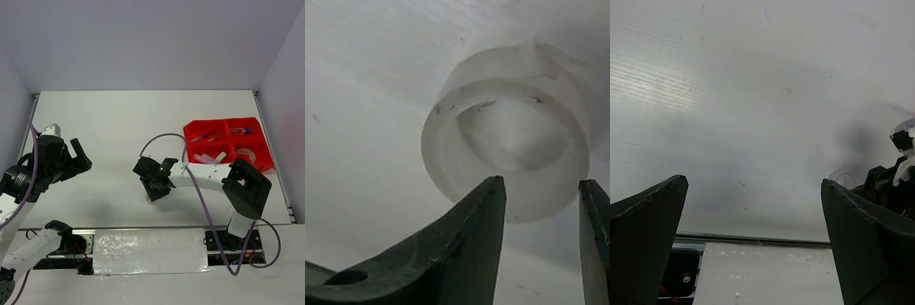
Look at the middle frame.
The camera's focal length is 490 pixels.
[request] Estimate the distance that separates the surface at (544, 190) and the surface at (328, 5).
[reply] around 8.4 cm
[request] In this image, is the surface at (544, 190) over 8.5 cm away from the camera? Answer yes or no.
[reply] yes
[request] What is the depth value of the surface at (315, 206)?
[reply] around 19.9 cm
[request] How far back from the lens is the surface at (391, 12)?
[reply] around 14.2 cm
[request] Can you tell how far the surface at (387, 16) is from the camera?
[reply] around 14.3 cm
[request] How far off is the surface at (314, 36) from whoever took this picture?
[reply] around 15.3 cm
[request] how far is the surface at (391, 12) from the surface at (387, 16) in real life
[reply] around 0.2 cm
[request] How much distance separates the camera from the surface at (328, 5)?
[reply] around 14.6 cm
